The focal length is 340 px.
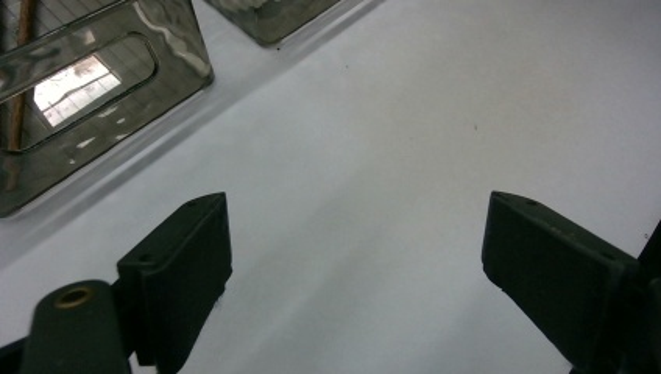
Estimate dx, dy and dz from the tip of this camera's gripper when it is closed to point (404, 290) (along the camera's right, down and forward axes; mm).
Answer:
(29, 48, 66)

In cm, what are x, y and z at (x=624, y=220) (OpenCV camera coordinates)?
(17.9, 2.0, 20.2)

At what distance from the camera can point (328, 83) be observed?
0.23 meters

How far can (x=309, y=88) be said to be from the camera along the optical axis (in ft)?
0.76

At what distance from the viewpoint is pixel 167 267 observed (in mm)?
65

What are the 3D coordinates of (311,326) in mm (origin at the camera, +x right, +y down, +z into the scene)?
(-9, 70, 168)

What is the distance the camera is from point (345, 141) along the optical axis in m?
0.21

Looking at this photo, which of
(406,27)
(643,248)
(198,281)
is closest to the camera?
(198,281)

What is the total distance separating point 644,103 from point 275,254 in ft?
0.92

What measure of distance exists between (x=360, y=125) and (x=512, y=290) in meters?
0.15

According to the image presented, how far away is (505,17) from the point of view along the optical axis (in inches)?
10.71

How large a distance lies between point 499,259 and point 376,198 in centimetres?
11.0

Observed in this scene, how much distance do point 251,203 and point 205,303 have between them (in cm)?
11.5

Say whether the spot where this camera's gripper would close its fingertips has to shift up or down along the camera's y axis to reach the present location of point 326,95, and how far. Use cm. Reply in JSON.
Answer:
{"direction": "up", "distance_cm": 6.8}

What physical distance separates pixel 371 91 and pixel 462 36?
93 millimetres

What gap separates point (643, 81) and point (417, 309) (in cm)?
24.8

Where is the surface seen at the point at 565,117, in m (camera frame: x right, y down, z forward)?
(0.164, -0.048, 0.233)

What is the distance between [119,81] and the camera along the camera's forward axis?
0.574ft

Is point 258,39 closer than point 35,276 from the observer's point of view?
No

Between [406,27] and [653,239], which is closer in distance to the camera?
[653,239]

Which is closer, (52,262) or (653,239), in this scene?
(52,262)

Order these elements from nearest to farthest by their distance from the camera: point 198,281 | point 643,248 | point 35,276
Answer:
point 198,281 → point 35,276 → point 643,248

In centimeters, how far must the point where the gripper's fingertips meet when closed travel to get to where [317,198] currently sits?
8.7

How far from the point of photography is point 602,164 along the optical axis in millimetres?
218

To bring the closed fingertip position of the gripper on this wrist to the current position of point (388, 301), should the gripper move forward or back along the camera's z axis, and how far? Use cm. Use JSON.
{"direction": "forward", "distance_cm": 6.3}

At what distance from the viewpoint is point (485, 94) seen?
0.24 metres

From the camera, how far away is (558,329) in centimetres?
7.4
